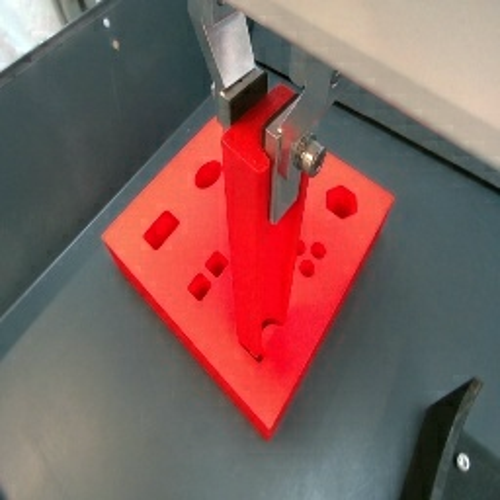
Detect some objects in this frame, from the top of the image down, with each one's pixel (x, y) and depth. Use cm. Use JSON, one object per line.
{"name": "red board with holes", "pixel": [170, 243], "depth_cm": 31.4}
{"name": "black plastic bracket", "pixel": [448, 463], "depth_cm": 21.6}

